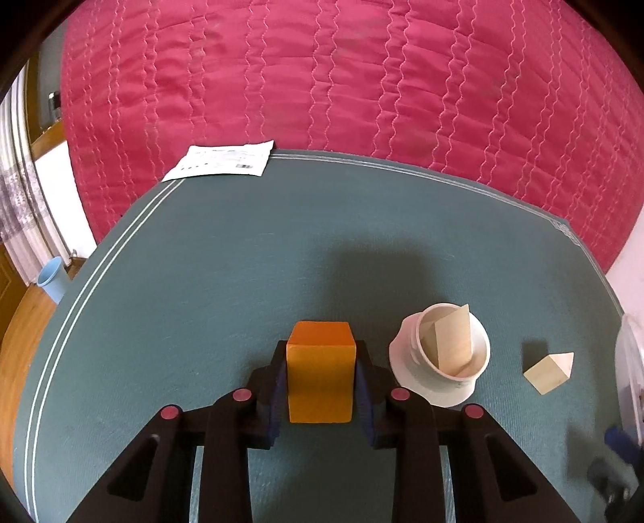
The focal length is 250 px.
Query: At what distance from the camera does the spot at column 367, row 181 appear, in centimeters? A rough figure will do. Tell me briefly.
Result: Approximately 29 centimeters.
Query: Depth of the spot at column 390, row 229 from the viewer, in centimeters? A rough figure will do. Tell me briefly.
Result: Around 22 centimeters.
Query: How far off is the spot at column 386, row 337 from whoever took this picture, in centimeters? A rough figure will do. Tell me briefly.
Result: Close to 15 centimeters.
